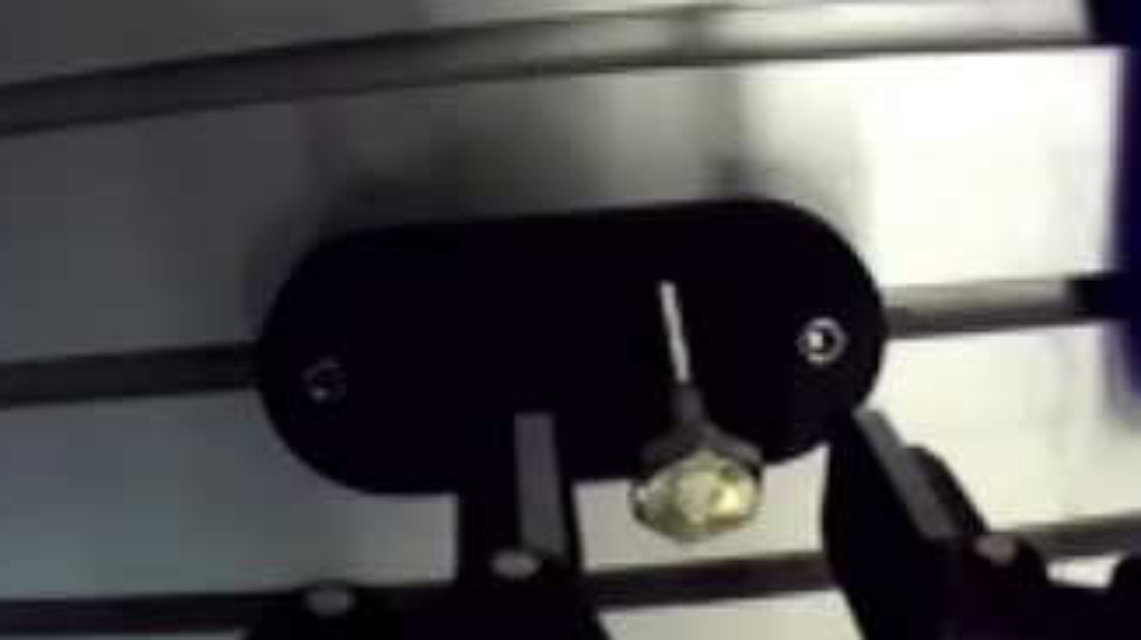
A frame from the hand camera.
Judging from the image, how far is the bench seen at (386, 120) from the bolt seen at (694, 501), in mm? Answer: 80 mm
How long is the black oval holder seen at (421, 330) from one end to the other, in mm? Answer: 105 mm
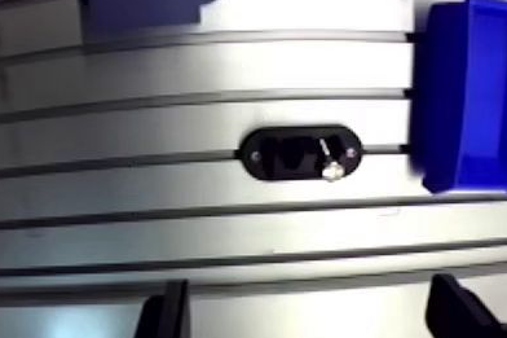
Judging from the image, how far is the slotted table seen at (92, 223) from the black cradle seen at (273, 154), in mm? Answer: 173 mm
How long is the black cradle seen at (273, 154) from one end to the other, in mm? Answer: 110 mm
